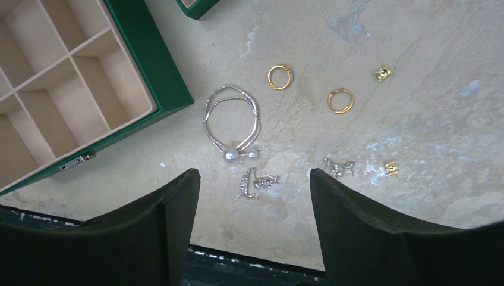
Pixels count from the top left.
To move the green box near (130, 14) to the centre of the picture, should it be slid right or left?
right
To centre the green box near (130, 14) by trimming the frame, which side should I trim, right or left?
right
